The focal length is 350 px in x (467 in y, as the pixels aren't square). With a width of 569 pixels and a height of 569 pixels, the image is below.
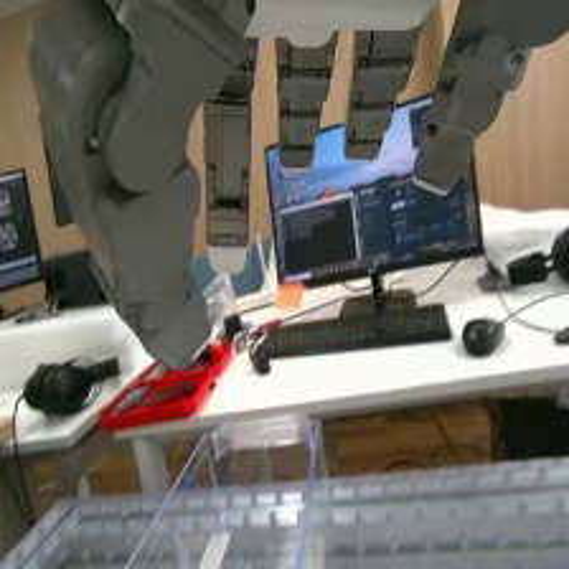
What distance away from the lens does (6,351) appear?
36.92 inches

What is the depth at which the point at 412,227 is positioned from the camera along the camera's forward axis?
71.9cm

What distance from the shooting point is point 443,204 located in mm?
699

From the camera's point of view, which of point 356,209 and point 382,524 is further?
point 356,209

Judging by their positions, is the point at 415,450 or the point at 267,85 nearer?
the point at 415,450

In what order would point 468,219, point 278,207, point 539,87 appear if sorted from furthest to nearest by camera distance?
1. point 539,87
2. point 278,207
3. point 468,219

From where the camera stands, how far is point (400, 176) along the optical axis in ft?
2.347

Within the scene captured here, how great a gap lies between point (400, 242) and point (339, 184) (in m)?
0.159

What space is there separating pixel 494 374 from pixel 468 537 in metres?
0.252

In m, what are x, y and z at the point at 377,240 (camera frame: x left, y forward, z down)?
(-0.189, 0.741, -0.069)

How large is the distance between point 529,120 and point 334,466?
76.86 inches

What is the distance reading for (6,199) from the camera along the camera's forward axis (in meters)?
1.327

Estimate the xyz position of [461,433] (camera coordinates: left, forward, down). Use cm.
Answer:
(-80.7, 161.4, 52.7)

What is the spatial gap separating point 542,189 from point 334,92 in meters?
1.390

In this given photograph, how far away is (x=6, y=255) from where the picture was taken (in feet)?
4.426

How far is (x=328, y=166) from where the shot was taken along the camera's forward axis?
2.475 feet

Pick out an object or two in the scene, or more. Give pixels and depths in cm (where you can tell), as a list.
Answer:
- clear container [255, 473]
- monitor [369, 209]: 73.9 cm

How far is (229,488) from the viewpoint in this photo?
308 mm
